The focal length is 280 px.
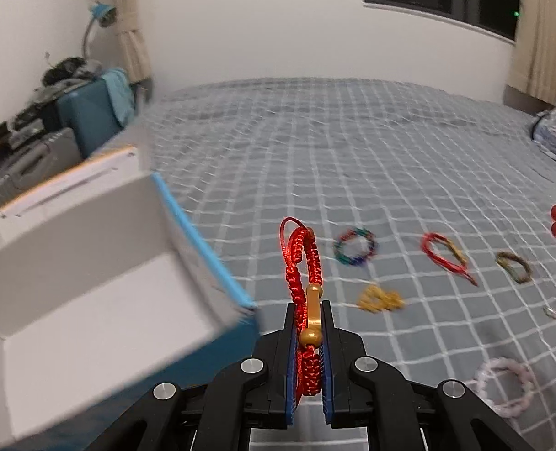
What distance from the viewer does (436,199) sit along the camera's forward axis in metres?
0.44

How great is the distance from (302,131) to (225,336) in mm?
697

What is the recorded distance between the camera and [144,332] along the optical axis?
0.27 meters

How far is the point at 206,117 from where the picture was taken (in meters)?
0.91

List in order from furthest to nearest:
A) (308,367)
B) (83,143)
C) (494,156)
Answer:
(83,143) > (494,156) > (308,367)

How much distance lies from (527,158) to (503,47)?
709mm

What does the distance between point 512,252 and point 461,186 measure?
0.690 ft

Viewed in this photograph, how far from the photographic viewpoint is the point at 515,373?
0.18 metres

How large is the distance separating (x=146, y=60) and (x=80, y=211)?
108.1 centimetres

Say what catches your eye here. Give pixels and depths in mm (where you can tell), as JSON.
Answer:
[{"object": "dark brownish bracelet", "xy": [514, 266]}, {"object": "red braided bracelet", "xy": [304, 266]}, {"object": "open cardboard box", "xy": [80, 303], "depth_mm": 295}, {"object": "red cord bracelet", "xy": [445, 251]}, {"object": "pale pink bracelet", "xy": [505, 385]}, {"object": "multicolored bead bracelet", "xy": [354, 247]}]

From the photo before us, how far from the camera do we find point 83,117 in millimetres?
766

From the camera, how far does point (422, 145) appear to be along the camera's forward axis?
685 mm

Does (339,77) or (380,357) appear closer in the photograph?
(380,357)

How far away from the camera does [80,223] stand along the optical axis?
26.9 cm

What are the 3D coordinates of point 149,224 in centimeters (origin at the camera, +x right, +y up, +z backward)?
(-16.2, 0.4, -33.0)

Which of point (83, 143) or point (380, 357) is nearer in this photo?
point (380, 357)

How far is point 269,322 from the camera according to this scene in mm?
268

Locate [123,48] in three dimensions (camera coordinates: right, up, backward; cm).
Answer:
(-67.4, 75.6, -88.2)
